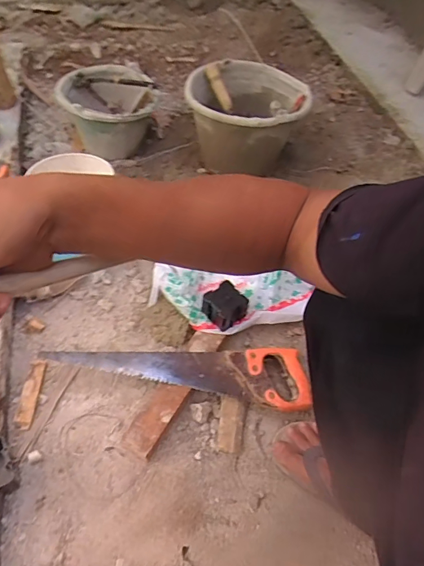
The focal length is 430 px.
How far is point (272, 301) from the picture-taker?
0.826 m

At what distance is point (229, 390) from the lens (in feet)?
2.404

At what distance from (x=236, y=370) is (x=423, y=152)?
0.788m

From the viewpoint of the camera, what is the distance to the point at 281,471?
69.1cm

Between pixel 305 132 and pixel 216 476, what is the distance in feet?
3.195

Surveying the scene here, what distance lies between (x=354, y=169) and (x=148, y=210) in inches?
37.23

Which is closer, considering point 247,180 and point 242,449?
point 247,180

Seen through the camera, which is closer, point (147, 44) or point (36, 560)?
point (36, 560)

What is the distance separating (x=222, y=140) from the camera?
1021 mm

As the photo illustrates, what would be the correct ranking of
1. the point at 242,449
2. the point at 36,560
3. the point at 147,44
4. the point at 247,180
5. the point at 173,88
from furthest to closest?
the point at 147,44 → the point at 173,88 → the point at 242,449 → the point at 36,560 → the point at 247,180

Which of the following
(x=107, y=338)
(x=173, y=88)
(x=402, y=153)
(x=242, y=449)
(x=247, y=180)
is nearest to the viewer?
(x=247, y=180)

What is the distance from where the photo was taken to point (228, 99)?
112.1 centimetres

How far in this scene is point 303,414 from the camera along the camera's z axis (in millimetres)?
740

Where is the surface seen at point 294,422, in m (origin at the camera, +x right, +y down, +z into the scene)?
(0.140, 0.237, 0.728)

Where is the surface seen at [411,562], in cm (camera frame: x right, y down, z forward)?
(14.3, 19.9, 30.5)

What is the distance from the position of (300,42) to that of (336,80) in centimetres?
31.4

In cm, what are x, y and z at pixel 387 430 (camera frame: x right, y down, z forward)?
(15.1, 12.7, 36.9)

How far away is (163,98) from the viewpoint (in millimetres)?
1394

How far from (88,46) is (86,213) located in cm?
171.1

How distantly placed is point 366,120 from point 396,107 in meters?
0.086

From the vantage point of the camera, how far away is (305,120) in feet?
4.164

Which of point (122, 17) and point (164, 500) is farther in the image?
point (122, 17)

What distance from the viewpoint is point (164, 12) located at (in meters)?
1.953
